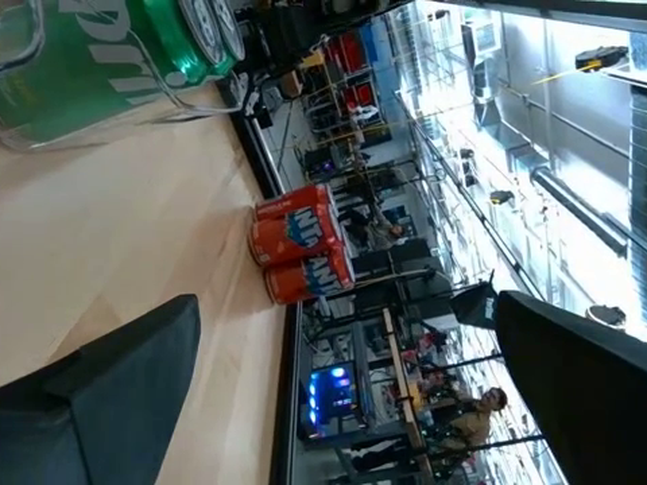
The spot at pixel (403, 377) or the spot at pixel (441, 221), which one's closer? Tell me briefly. the spot at pixel (403, 377)
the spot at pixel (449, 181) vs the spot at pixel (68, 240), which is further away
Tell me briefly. The spot at pixel (449, 181) lies farther out.
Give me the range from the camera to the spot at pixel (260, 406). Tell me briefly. Looks like 51 centimeters.
